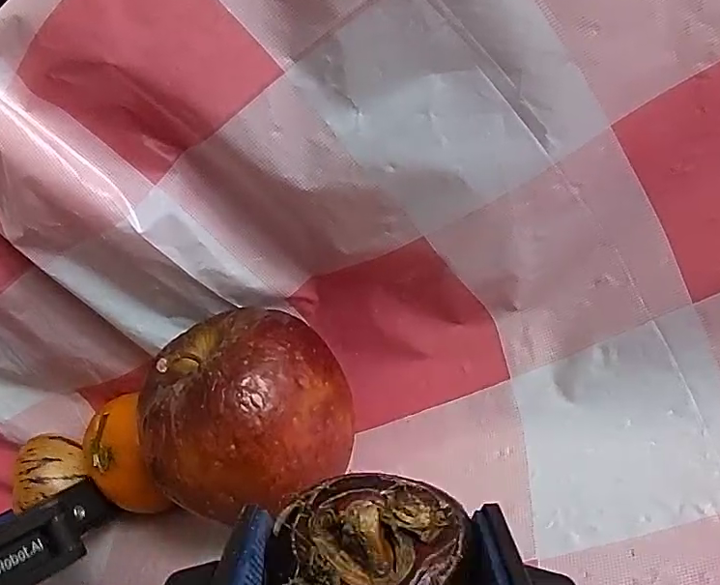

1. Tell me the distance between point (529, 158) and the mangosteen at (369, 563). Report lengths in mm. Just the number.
100
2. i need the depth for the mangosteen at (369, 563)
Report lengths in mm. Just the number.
96
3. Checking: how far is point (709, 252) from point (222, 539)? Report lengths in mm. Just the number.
174
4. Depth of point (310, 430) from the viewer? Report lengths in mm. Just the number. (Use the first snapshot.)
151
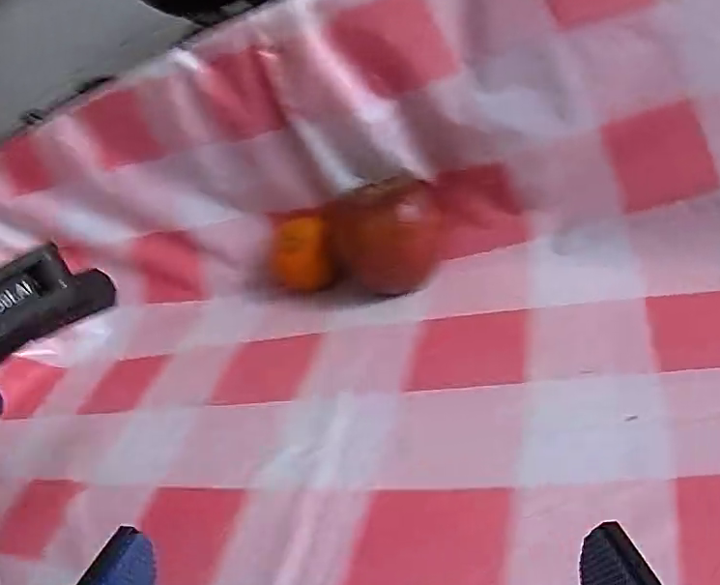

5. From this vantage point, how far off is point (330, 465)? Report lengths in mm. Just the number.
242
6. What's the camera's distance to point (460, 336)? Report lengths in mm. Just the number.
288
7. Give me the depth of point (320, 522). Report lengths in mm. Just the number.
217
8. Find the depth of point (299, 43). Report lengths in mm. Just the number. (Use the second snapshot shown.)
309
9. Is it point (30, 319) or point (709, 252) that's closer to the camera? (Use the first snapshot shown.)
point (709, 252)
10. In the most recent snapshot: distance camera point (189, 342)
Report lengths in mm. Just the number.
381
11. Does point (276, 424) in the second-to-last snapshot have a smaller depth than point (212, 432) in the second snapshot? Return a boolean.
True
